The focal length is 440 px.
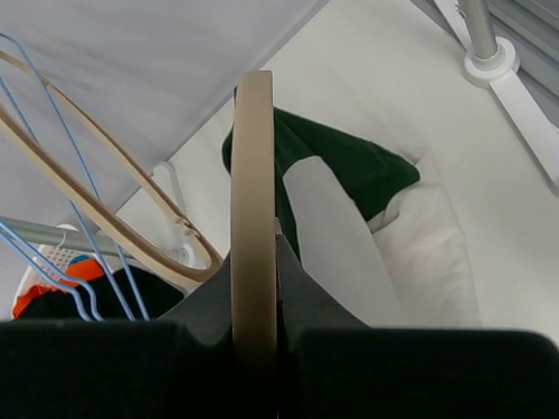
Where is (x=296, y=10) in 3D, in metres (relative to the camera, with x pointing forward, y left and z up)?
(0.697, -0.028, 0.323)

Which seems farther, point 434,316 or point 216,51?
point 216,51

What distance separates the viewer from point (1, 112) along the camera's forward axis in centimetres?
31.2

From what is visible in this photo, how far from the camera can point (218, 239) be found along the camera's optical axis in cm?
70.6

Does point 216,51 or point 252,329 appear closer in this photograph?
point 252,329

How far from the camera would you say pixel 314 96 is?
0.659 m

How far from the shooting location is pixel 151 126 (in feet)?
2.419

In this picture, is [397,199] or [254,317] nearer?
[254,317]

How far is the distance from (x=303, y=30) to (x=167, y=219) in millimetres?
394

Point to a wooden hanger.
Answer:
(253, 212)

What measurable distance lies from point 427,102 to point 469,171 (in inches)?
4.28

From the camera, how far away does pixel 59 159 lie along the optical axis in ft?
2.285

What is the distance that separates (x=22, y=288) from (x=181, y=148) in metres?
0.403

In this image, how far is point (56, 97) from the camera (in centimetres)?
60.4

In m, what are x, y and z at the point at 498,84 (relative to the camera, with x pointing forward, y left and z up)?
(0.517, -0.260, 0.149)

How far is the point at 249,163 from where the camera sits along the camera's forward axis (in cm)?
8.6

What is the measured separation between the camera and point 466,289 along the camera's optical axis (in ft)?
1.659

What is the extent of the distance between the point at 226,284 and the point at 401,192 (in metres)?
0.467
